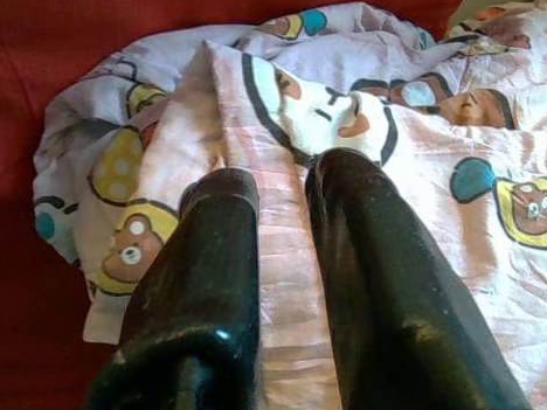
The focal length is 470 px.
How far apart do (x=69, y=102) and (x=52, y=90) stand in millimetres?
22

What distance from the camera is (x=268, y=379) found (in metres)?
0.313

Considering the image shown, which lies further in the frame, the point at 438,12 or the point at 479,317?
the point at 438,12

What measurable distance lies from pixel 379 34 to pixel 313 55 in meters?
0.155

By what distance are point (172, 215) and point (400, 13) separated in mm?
488

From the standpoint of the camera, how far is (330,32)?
21.71 inches

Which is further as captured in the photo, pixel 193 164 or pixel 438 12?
pixel 438 12

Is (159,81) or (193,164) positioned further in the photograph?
(159,81)

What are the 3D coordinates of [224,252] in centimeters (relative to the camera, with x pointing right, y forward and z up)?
(-0.7, 6.8, -0.7)

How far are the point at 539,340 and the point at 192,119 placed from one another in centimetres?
29.6

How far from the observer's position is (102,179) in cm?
39.4

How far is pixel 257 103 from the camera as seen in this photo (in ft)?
1.181

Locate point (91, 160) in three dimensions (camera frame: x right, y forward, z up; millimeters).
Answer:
(-166, 427, 40)

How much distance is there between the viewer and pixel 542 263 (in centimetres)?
34.0

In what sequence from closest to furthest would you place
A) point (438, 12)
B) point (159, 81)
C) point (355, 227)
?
point (355, 227) < point (159, 81) < point (438, 12)

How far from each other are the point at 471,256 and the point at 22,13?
0.398 m

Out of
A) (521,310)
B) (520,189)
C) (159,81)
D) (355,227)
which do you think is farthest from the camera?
(159,81)

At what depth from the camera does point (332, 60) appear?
482 millimetres

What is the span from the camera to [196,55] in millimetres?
380

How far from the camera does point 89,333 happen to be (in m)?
0.392

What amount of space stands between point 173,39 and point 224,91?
0.161 meters

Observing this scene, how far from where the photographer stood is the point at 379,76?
50.8cm

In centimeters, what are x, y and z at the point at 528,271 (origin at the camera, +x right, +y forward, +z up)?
(18.8, 33.6, -4.9)
